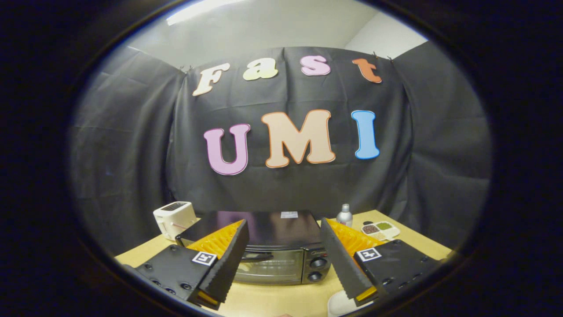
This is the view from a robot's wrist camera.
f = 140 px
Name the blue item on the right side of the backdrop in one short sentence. It is a blue cutout of the letter I.
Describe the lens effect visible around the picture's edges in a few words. Fisheye distortion with dark, rounded edges
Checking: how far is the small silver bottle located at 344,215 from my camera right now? 0.433 m
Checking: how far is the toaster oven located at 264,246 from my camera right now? 0.229 m
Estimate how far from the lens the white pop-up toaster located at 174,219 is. 0.415 m
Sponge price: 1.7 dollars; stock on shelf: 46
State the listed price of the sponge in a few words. 1.7 dollars
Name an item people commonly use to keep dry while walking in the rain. An umbrella
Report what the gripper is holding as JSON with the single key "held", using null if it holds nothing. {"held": null}
